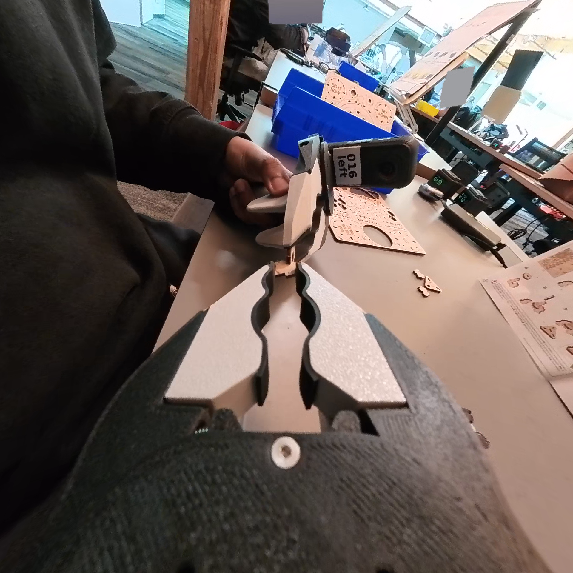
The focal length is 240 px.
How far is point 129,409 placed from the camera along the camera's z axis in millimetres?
61

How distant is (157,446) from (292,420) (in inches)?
4.97

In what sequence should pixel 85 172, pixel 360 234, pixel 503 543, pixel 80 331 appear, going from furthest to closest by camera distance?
pixel 360 234 > pixel 85 172 > pixel 80 331 > pixel 503 543

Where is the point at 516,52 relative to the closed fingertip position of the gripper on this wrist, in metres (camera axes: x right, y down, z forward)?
(1.871, -1.893, 1.806)

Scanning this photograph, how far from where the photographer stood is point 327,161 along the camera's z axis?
0.242 metres

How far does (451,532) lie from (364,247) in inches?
13.24

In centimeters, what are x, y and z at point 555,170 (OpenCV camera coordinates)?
(192.8, -83.3, 172.3)

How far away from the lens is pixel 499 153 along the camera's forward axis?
6.307ft

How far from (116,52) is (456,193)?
3651 mm

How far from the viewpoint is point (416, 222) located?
1.602 feet

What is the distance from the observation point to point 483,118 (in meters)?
2.266

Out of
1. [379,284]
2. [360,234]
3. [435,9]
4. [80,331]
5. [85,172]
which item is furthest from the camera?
[435,9]

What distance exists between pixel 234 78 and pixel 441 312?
2.245m

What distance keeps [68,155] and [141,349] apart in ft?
0.494

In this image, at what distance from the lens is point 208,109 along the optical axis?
1624 millimetres

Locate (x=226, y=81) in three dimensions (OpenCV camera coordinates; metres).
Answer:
(-0.450, -1.531, 1.792)

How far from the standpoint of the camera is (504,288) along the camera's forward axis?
0.384 metres

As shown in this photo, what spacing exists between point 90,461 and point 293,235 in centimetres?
13.8

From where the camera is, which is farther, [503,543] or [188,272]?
[188,272]

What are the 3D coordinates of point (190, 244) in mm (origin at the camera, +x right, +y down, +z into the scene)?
(-133, -58, 331)

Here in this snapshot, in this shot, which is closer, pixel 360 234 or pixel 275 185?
pixel 275 185

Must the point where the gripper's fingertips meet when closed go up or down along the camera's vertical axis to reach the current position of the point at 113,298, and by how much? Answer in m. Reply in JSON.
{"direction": "down", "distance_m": 0.023}

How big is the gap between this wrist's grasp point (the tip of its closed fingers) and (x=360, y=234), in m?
0.244

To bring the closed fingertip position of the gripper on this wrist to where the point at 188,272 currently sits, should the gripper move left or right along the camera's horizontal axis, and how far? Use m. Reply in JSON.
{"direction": "left", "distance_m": 0.085}

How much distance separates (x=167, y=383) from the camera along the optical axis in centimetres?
6.7

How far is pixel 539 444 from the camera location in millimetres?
228

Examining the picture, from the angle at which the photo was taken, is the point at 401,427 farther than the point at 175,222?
No
